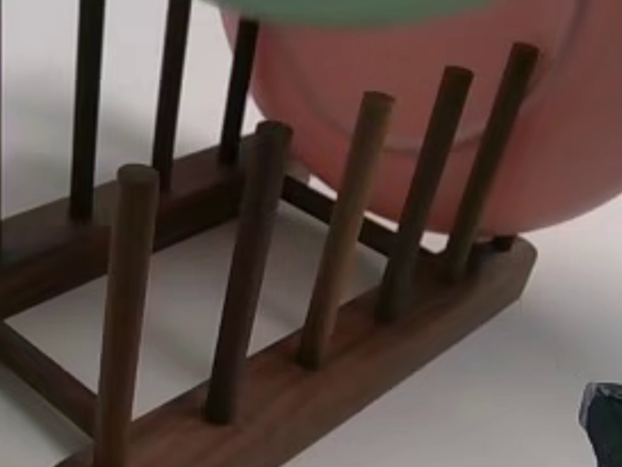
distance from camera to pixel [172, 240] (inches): 13
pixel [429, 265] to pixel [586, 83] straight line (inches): 3
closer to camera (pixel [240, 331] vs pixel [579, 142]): pixel [240, 331]
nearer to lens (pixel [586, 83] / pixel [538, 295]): pixel [586, 83]
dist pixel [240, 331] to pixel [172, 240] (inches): 5
